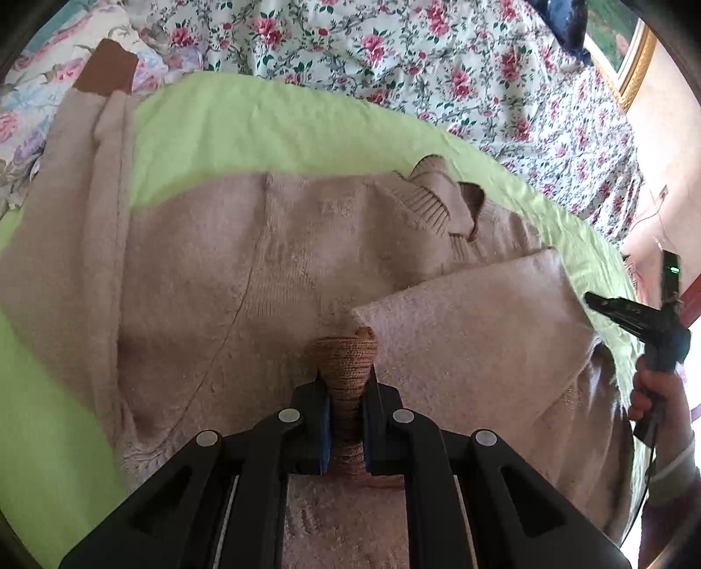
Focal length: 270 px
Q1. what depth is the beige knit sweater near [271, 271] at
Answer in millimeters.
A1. 145 mm

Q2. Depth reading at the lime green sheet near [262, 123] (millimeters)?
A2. 229 mm

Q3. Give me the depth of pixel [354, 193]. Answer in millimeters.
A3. 191 mm

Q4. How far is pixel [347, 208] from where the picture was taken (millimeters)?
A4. 184 mm

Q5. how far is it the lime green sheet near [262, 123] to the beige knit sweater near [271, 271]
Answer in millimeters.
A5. 189 mm

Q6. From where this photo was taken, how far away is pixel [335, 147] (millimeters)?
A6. 245 mm

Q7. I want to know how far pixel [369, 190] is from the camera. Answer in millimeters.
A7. 191 mm

